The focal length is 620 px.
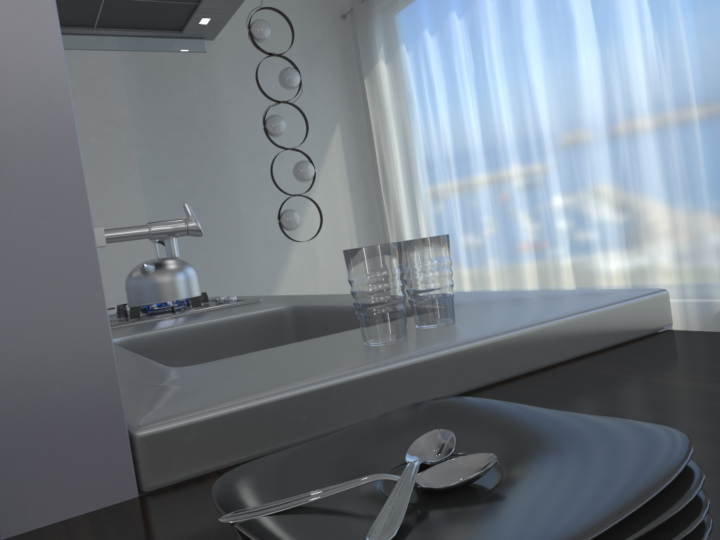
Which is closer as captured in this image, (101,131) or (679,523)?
(679,523)

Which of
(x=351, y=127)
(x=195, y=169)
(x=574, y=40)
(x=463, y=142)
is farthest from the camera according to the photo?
(x=351, y=127)

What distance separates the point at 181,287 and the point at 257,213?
10.7 ft

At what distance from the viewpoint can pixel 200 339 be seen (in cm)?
155

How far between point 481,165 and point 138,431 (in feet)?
13.0

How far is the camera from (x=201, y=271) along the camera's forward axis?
4826mm

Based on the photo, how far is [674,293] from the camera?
124 inches

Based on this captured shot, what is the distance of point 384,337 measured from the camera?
74 cm

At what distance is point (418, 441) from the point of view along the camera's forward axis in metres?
0.41

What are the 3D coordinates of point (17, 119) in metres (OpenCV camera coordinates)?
(-0.26, -0.12, 0.48)

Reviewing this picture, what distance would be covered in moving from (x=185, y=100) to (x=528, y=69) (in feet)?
8.47

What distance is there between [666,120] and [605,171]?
0.43 meters

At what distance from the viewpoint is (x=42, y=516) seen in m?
0.48

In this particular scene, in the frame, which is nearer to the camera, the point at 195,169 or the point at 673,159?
the point at 673,159

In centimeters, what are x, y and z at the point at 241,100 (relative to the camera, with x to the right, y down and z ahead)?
(-96, -137, 505)

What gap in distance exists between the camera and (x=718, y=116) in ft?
9.30

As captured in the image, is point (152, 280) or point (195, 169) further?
point (195, 169)

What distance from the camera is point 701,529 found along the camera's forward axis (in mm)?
298

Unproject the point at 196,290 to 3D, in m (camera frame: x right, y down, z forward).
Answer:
(-0.50, 0.06, 1.91)

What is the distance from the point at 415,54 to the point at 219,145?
1678 mm

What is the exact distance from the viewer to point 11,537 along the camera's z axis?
0.47m

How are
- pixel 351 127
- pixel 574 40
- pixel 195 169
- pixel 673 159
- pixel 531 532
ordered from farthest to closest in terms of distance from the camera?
pixel 351 127 → pixel 195 169 → pixel 574 40 → pixel 673 159 → pixel 531 532

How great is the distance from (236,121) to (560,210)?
8.82 ft
